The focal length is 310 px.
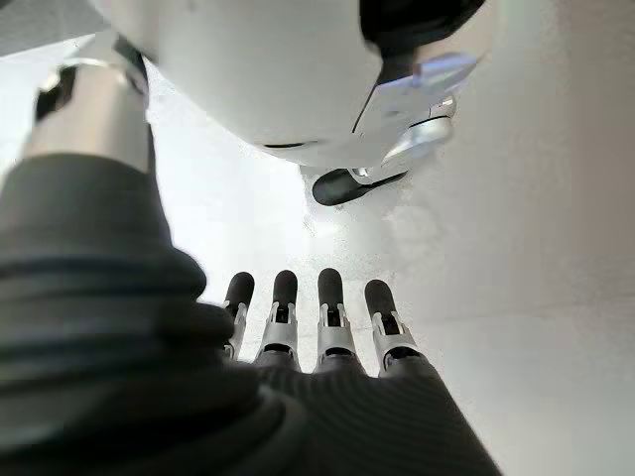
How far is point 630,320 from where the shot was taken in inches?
12.19

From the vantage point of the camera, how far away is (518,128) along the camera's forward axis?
11.90 inches

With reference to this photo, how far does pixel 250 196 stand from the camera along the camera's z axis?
0.328 metres

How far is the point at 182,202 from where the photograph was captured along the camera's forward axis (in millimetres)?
330

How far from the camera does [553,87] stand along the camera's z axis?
0.299m
